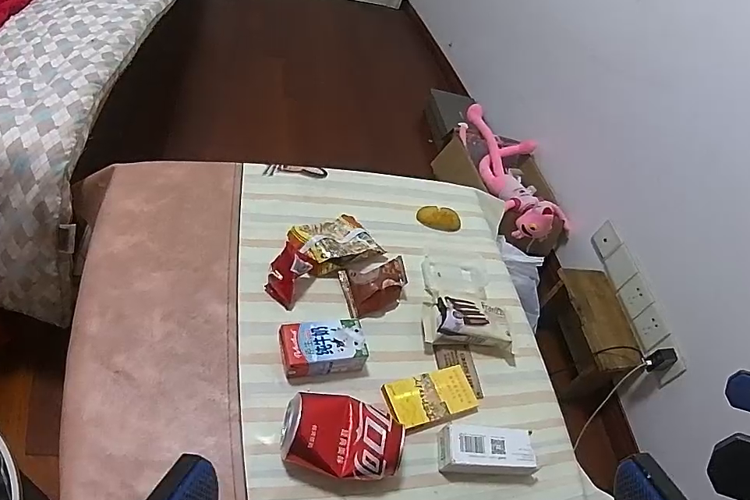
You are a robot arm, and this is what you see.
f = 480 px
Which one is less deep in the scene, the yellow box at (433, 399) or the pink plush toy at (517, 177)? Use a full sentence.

Out of the yellow box at (433, 399) and the pink plush toy at (517, 177), closest to the camera is the yellow box.

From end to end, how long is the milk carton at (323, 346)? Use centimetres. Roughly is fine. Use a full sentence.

The estimated length of the milk carton at (323, 346) is 9 cm.

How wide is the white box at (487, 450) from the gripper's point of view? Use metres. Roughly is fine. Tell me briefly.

The white box at (487, 450) is approximately 0.05 m in width.

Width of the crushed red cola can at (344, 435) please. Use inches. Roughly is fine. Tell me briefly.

The crushed red cola can at (344, 435) measures 4 in across.

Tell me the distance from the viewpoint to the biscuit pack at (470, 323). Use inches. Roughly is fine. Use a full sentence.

The biscuit pack at (470, 323) lies at roughly 23 in from the camera.

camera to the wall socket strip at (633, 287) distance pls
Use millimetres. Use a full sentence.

The wall socket strip at (633, 287) is at a depth of 1088 mm.

